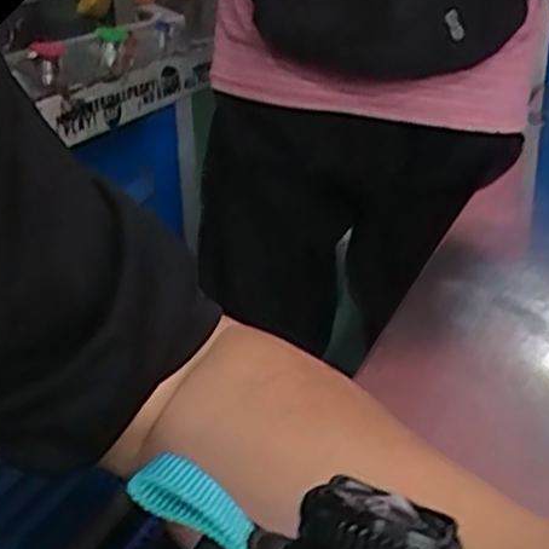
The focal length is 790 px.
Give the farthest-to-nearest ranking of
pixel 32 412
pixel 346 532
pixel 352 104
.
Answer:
pixel 352 104
pixel 32 412
pixel 346 532

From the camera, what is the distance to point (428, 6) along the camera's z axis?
669mm

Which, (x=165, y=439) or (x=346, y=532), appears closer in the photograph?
(x=346, y=532)

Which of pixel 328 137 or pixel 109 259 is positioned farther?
pixel 328 137

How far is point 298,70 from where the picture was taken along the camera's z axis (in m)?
0.746

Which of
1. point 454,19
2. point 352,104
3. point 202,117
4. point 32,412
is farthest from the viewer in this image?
point 202,117

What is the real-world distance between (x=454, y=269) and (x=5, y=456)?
63.5 cm

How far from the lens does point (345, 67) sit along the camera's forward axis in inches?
28.65

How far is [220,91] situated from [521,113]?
298 mm

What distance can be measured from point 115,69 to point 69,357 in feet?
2.223

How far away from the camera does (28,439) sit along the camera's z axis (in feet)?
0.986

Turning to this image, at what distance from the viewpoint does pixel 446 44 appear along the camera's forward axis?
0.674 m

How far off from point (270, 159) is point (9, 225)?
21.30 inches

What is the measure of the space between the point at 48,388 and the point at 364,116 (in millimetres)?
588

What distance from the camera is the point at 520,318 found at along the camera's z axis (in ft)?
3.429

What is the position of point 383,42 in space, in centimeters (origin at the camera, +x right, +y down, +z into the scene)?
(9.8, -20.7, 70.7)

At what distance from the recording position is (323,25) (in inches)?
28.36

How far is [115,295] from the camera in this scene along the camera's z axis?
29.7cm

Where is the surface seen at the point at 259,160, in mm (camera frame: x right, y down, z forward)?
(-15, -114, 787)

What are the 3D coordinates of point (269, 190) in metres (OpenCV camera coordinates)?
(-0.005, -0.085, 0.797)

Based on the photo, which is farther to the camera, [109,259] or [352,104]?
[352,104]

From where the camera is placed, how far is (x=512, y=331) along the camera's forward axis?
1.063m

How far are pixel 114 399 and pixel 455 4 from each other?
48.0 centimetres
